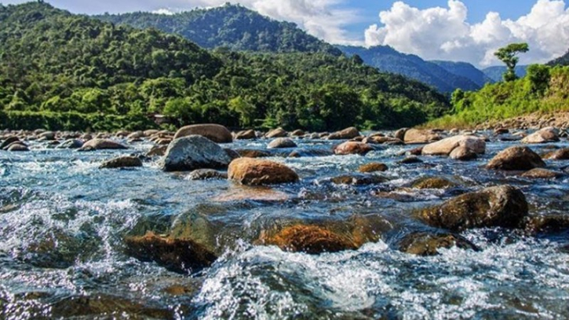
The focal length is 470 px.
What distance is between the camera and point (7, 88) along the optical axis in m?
74.6

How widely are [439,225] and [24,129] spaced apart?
59.8 meters

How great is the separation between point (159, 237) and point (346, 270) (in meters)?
2.38

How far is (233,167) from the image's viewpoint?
11188 mm

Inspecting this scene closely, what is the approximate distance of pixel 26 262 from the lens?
544 cm

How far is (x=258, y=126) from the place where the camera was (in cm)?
7150

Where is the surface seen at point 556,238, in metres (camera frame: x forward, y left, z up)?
(6.18, -3.55, -1.02)

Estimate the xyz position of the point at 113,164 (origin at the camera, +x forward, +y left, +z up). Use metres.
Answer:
(14.07, 5.08, -0.14)

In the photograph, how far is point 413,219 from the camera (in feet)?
22.8

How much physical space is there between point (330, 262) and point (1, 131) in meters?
55.9

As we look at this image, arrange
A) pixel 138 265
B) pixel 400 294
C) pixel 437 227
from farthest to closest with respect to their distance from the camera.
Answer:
pixel 437 227
pixel 138 265
pixel 400 294

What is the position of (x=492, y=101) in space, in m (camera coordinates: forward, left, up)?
(59.75, -26.21, 7.32)

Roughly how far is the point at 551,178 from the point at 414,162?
4.37 metres

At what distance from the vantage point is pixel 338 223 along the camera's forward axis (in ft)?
22.3

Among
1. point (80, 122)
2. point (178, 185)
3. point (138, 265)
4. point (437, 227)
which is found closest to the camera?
point (138, 265)

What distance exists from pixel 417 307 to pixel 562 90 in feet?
180

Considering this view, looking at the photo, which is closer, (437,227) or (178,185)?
(437,227)

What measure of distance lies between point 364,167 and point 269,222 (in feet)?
20.1

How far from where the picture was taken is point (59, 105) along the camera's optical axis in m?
65.2

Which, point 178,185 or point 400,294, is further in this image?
point 178,185

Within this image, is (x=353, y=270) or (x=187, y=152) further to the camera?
(x=187, y=152)

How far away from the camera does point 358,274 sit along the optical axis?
491 cm

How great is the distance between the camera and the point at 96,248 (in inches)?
237
